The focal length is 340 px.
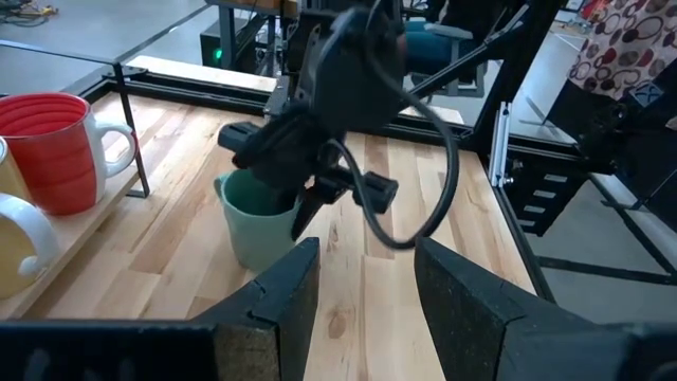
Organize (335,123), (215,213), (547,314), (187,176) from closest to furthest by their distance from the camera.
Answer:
1. (547,314)
2. (335,123)
3. (215,213)
4. (187,176)

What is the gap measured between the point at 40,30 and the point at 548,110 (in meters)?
4.69

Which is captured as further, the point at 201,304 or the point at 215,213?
the point at 215,213

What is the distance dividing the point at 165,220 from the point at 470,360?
44.0 cm

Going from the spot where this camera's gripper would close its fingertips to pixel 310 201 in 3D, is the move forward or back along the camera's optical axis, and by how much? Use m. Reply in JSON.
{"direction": "forward", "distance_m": 0.228}

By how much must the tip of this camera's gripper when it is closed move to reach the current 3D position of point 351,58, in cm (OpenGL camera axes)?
(-0.3, 10.8, -11.6)

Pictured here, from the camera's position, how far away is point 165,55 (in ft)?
10.02

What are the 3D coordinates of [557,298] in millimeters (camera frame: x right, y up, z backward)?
(988, -479, -1543)

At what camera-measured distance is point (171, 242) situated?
0.41 meters

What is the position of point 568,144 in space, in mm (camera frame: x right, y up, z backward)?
(490, 106, -730)

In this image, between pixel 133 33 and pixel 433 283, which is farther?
pixel 133 33

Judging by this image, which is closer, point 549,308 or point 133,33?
point 549,308

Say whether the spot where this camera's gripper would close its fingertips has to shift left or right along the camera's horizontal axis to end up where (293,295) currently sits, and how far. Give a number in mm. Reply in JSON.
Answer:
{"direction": "left", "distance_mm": 19}

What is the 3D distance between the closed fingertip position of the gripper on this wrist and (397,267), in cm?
33.9

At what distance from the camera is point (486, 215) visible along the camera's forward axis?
541 millimetres

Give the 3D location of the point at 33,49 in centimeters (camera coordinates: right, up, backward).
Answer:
(-240.6, 113.1, -265.9)

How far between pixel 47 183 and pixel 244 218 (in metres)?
0.19

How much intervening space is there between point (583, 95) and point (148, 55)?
144.39 inches

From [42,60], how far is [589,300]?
12.892 ft

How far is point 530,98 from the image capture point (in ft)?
11.15

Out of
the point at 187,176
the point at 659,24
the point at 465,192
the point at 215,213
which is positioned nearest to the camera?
the point at 215,213

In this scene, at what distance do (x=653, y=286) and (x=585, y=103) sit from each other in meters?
1.57

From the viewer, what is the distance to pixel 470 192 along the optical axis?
58.3cm

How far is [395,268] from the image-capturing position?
43.2 cm

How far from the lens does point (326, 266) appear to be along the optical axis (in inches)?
16.50

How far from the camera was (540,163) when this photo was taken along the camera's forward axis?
27.04 inches

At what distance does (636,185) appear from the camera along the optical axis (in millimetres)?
2298
